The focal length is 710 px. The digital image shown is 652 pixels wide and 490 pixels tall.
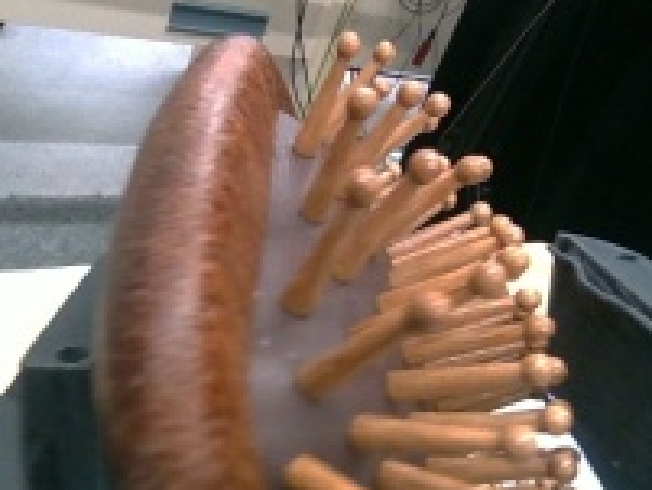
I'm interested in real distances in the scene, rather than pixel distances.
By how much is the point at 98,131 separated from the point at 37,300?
1.390m

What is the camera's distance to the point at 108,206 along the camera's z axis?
1.442m

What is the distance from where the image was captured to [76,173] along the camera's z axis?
58.48 inches

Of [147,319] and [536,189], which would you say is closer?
[147,319]

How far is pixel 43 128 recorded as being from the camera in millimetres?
1567

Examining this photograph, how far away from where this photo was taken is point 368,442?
0.084 m

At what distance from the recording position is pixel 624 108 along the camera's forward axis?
4.704ft

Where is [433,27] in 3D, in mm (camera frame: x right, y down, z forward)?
(245, -505, 1649)

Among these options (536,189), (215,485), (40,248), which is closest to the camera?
(215,485)

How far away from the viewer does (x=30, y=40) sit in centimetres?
186.7

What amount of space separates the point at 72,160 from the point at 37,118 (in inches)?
6.82

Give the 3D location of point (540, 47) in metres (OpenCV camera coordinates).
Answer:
(0.395, -0.368, 1.328)

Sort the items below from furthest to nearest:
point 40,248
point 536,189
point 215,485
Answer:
point 536,189
point 40,248
point 215,485

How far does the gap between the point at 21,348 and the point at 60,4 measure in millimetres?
1095

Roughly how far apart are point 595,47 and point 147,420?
1.459 meters

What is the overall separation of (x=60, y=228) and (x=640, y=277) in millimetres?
1356

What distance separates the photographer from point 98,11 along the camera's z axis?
4.204 ft

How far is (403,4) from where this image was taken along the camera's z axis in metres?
1.577

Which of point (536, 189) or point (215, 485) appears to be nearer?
point (215, 485)

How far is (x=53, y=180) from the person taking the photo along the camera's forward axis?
1435 millimetres

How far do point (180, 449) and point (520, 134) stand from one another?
1475 millimetres

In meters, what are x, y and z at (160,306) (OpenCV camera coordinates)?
(-0.016, 0.006, 0.066)
